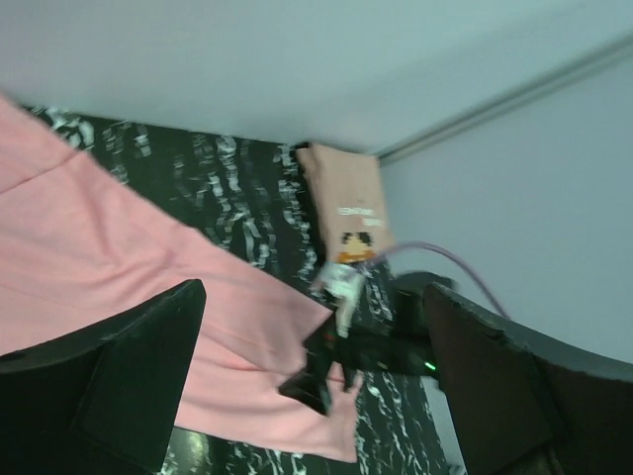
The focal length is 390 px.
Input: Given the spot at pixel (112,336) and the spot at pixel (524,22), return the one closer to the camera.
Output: spot at pixel (112,336)
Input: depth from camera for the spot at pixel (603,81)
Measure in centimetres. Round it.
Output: 64
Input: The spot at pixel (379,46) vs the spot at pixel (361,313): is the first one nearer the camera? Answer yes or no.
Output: Yes
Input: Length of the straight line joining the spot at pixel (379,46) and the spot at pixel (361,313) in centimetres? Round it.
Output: 45
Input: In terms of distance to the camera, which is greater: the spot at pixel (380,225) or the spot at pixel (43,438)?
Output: spot at pixel (380,225)
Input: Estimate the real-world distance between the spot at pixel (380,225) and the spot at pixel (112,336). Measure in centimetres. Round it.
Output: 73
